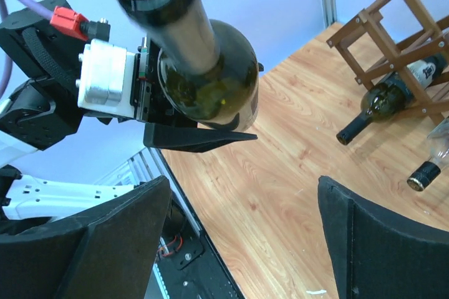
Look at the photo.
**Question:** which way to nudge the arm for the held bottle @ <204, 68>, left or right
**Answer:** Left.

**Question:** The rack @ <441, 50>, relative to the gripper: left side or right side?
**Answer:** Right.

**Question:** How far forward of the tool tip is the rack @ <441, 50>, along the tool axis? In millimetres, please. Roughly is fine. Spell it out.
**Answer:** Two hundred eighty-four millimetres.

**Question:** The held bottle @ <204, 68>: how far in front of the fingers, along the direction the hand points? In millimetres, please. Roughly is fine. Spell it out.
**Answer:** Sixty millimetres.

